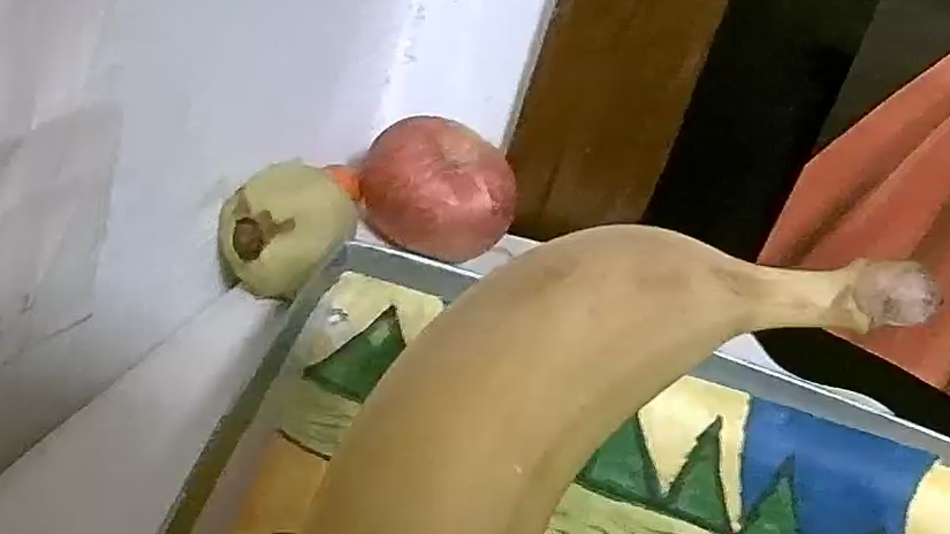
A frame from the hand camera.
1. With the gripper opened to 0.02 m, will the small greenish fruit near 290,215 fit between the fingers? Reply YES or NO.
NO
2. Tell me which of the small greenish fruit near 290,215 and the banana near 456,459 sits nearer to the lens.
the banana
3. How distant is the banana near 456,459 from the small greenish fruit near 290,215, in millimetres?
199 mm
